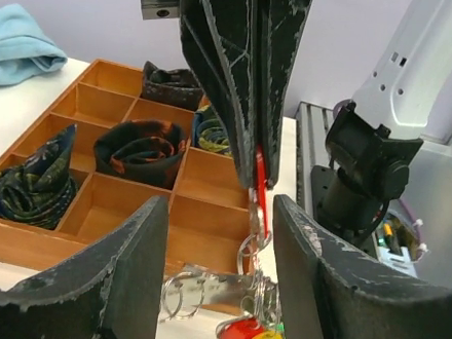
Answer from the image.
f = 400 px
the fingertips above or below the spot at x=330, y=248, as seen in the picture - above
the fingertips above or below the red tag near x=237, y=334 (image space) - above
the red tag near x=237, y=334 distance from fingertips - 10.4 cm
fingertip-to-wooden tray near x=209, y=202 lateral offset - left 1.3 cm
